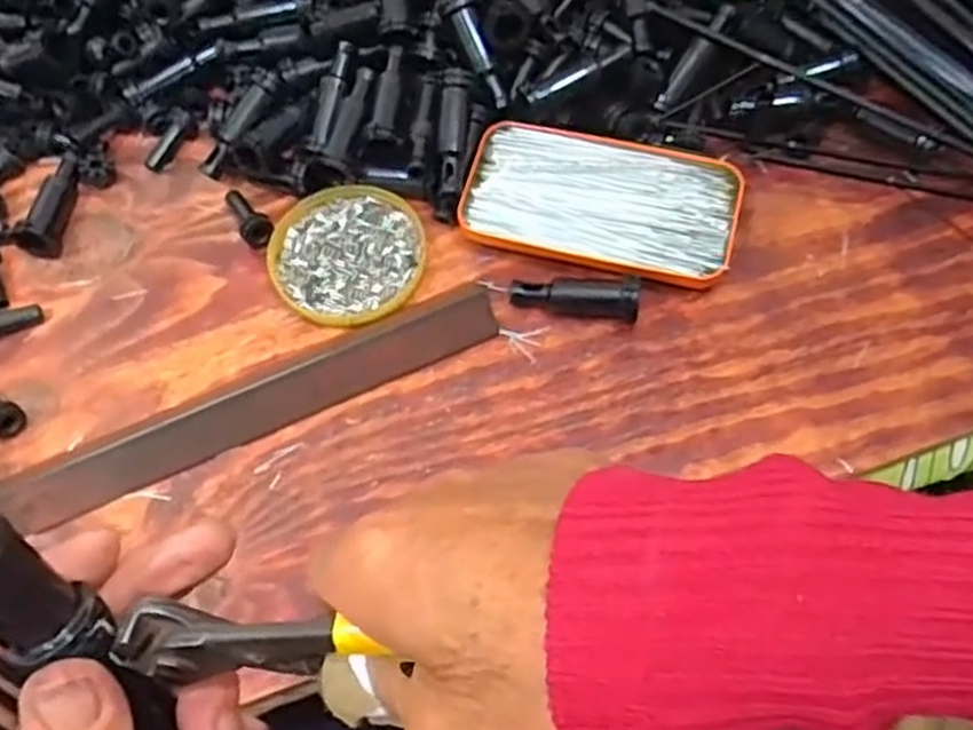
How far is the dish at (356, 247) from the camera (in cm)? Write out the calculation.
Endpoints: (266, 255), (426, 255)
Physical size ~ 8.7 cm
Apparent size = 426 - 266 = 160 px
Focal length ~ 860 px
Depth = focal length * physical size / apparent size = 860 * 8.7 / 160 = 46.8 cm
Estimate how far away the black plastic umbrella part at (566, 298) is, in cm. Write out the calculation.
Endpoints: (509, 298), (639, 301)
Physical size ~ 6.7 cm
Apparent size = sqrt((639 - 509)**2 + (301 - 298)**2) = 130 px
Depth = focal length * physical size / apparent size = 860 * 6.7 / 130 = 44.3 cm
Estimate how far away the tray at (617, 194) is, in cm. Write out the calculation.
Endpoints: (467, 174), (735, 230)
Physical size ~ 15.0 cm
Apparent size = sqrt((735 - 467)**2 + (230 - 174)**2) = 274 px
Depth = focal length * physical size / apparent size = 860 * 15.0 / 274 = 47.1 cm
